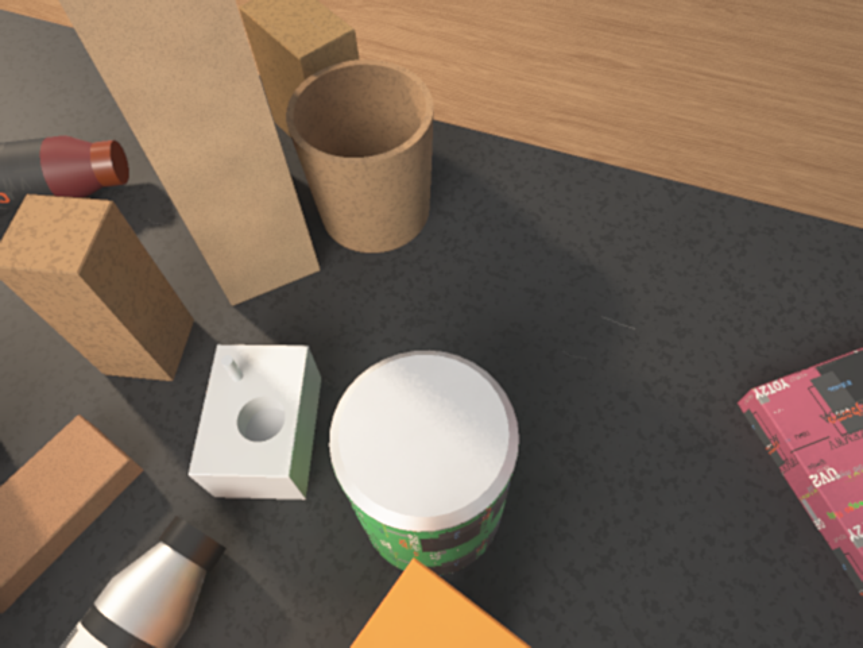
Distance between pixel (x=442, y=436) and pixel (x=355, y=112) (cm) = 25.3
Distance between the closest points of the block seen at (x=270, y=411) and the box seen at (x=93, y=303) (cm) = 3.8
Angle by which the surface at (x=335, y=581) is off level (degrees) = 0
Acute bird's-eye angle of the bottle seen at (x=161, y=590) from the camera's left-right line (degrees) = 60
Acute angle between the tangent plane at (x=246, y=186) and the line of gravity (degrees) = 0
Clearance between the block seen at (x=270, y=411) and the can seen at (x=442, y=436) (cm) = 3.1
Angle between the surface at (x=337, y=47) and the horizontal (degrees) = 89
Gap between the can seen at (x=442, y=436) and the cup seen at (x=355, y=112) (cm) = 12.7
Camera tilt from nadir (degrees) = 30
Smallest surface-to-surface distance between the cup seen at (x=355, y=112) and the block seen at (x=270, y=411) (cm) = 9.1
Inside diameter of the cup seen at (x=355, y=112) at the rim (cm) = 7.6
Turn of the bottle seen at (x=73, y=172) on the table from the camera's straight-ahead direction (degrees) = 85
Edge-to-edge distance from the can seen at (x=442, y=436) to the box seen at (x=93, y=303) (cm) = 13.4
